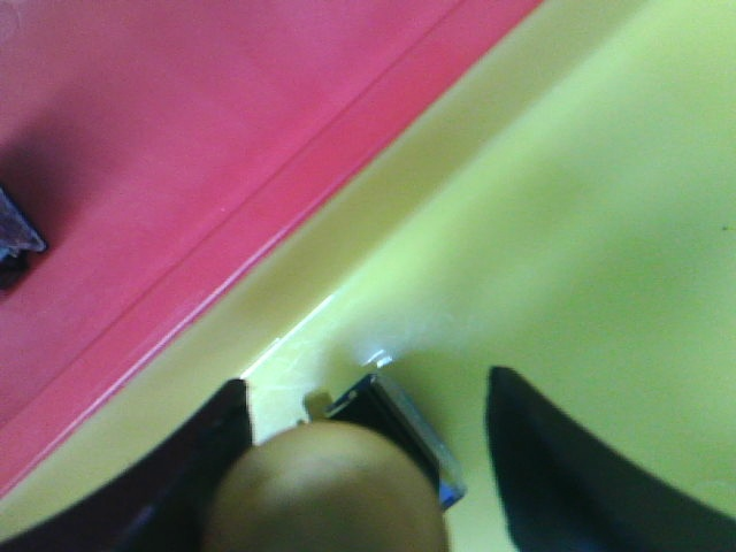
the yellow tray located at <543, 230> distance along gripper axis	0.05 m
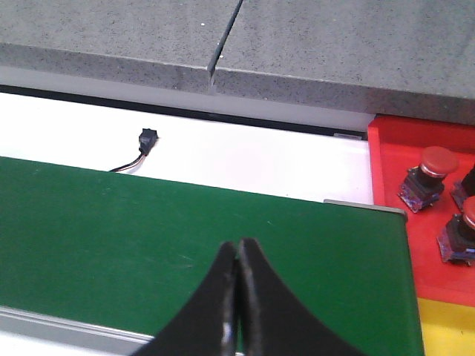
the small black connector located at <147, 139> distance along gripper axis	0.38 m
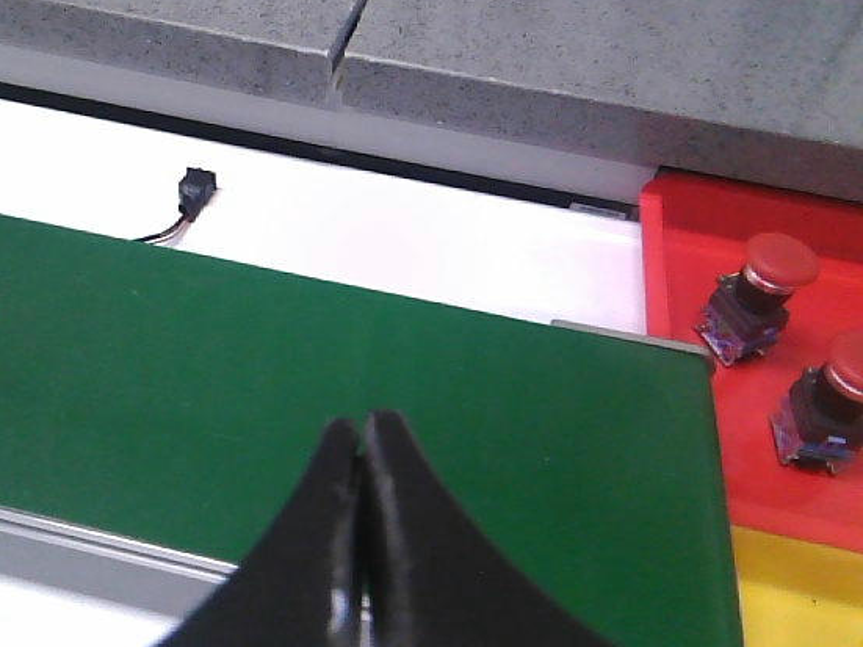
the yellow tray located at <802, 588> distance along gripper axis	0.19 m
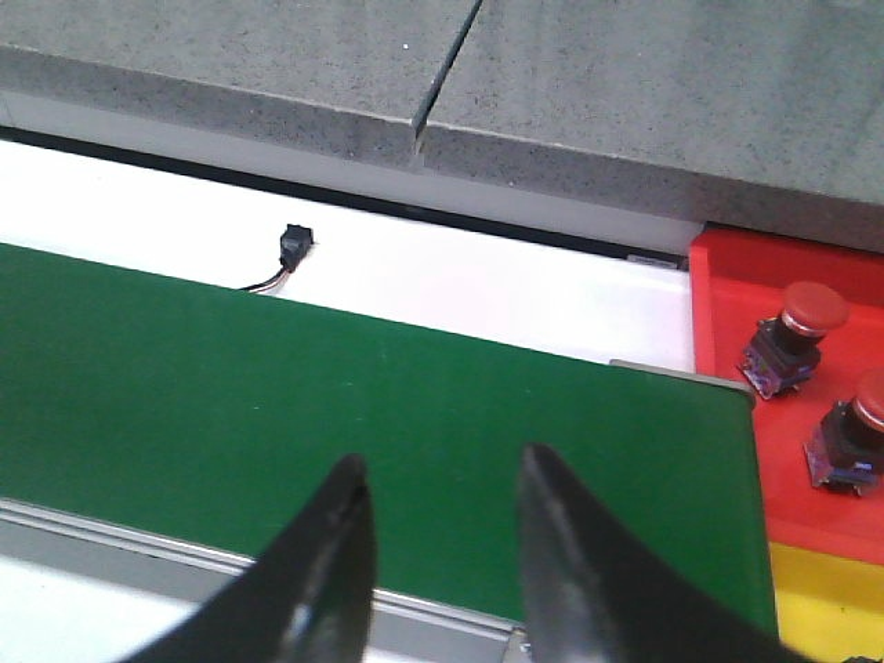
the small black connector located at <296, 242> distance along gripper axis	0.41 m
